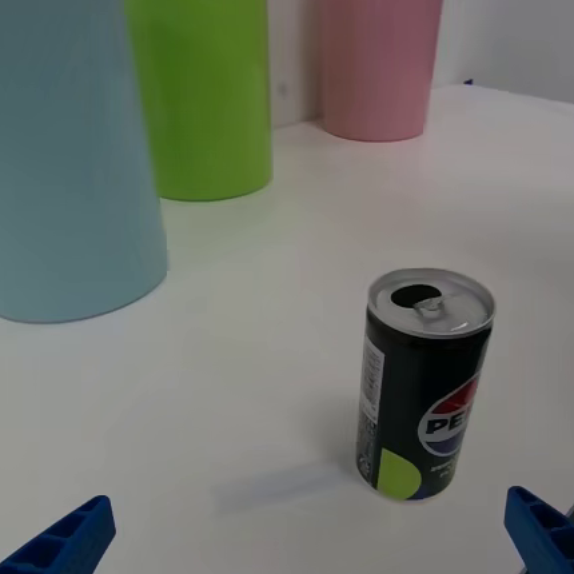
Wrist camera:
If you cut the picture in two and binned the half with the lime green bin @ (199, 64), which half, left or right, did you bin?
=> left
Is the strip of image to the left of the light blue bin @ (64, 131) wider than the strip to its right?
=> no
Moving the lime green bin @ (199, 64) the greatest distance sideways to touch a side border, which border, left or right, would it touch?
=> right
